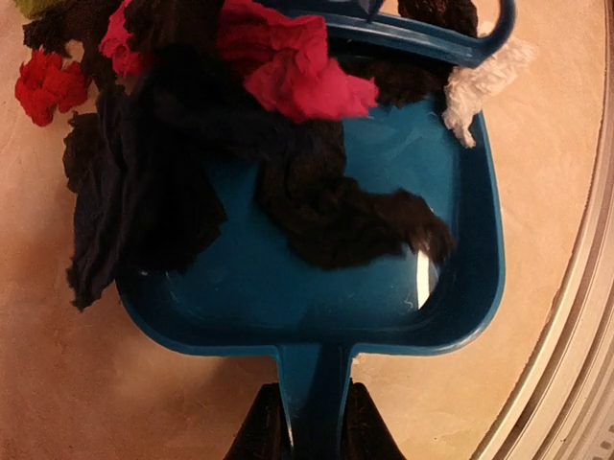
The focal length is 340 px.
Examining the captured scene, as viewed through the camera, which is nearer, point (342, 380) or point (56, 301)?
point (342, 380)

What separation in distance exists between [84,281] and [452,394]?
0.135 meters

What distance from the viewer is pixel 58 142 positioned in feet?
0.359

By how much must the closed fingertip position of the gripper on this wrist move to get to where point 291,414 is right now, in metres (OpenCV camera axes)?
(-0.006, -0.004, -0.017)

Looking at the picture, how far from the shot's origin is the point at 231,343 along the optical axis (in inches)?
3.35

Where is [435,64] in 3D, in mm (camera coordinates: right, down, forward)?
(43, -56, 100)

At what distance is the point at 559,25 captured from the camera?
0.471 feet

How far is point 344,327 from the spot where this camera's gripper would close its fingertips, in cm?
2.5

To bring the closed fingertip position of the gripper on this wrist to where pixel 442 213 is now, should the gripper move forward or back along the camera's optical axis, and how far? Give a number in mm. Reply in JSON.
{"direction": "forward", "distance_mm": 21}

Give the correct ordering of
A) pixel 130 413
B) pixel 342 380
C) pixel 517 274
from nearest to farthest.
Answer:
pixel 342 380 < pixel 130 413 < pixel 517 274

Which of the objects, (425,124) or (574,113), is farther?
(574,113)

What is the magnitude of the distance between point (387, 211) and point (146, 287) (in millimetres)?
79

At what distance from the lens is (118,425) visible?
10.3 cm

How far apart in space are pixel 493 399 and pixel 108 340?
158 millimetres

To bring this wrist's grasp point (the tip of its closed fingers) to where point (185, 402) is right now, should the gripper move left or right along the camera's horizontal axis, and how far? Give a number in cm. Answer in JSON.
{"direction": "left", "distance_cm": 4.6}

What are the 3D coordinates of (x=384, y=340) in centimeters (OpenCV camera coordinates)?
(2.2, 3.2, 9.3)

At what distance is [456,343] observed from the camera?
0.289ft

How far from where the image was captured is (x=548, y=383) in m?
0.123

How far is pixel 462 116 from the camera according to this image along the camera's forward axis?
0.353 ft

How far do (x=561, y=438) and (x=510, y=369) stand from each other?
69 millimetres

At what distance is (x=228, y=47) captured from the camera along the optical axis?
8.0cm

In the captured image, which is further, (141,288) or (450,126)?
(450,126)

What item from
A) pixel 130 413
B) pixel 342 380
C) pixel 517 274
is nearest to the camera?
pixel 342 380

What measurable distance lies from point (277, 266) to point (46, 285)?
94 mm

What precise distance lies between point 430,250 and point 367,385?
5.4cm

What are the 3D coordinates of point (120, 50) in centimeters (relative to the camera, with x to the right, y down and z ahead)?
(-5.8, -5.6, 8.3)

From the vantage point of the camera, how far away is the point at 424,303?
110mm
